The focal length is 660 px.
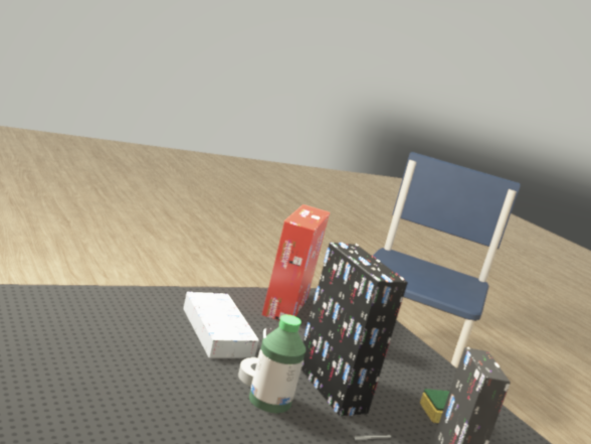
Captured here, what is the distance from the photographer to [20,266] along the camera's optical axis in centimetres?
273.8

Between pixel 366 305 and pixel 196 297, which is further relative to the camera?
pixel 196 297

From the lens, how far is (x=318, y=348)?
1097 millimetres

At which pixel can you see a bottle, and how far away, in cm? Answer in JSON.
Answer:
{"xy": [278, 367], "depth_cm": 97.3}

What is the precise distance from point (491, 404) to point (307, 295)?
0.629m

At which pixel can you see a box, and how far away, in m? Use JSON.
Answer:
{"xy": [469, 413], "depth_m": 0.870}

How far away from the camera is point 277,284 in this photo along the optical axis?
1.298 metres

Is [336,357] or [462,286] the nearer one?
[336,357]

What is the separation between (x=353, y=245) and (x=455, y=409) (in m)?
0.322

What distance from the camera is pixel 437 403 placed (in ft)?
3.535

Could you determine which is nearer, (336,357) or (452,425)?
(452,425)

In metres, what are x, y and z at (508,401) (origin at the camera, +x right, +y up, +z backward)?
(0.848, -0.715, -2.580)

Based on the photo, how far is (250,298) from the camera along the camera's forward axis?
1.390m

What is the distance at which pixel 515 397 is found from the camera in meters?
2.628

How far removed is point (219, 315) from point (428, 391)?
0.392 meters

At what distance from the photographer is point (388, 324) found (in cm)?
100.3

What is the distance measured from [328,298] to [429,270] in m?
1.420

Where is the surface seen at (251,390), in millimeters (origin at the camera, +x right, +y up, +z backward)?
(-67, -259, -1011)

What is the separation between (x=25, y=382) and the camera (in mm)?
929
